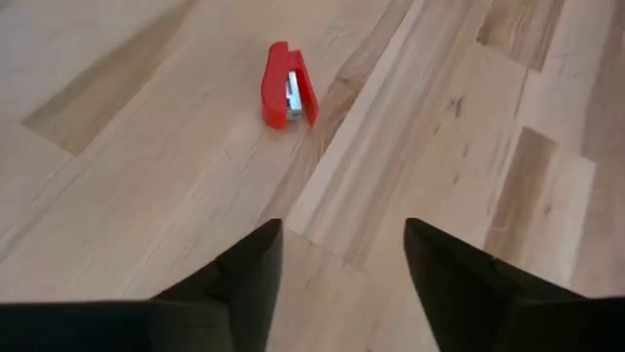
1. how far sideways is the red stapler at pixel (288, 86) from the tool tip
Left by 2.5 centimetres
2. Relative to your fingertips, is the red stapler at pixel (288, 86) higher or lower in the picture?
Higher
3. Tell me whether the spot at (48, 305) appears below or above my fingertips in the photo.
Below
